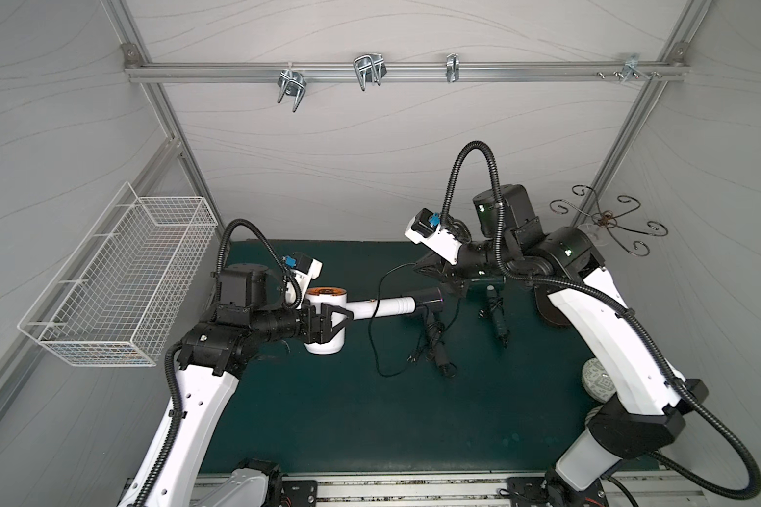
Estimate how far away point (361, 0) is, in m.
0.744
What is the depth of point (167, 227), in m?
0.829
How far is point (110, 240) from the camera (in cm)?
69.7
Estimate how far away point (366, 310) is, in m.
0.694
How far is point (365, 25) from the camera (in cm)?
78.7
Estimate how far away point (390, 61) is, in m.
0.829
